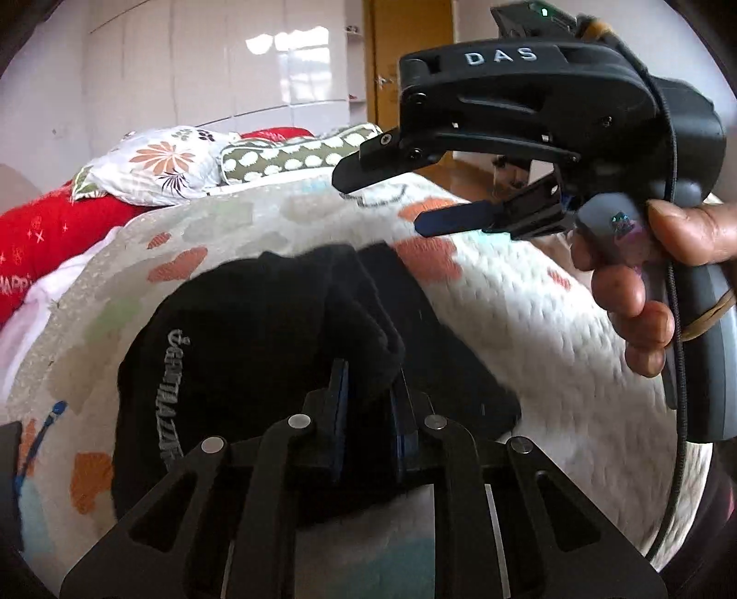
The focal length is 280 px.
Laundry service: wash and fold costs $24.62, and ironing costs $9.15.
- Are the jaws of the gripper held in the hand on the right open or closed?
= Open
- Which of the surface at x=256, y=268 and the heart-patterned quilt near x=507, y=295 is at the greater distance from the camera?
= heart-patterned quilt near x=507, y=295
- Range to the spot near x=258, y=332 in inches? Just the number.
= 5.4
- I'd like the distance from the camera to the green dotted bolster near x=300, y=152. Measure in inches. Just the number.
= 23.5
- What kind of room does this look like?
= A bedroom
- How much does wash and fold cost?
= $24.62
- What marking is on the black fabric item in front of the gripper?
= It has light grey lettering running along its left side.
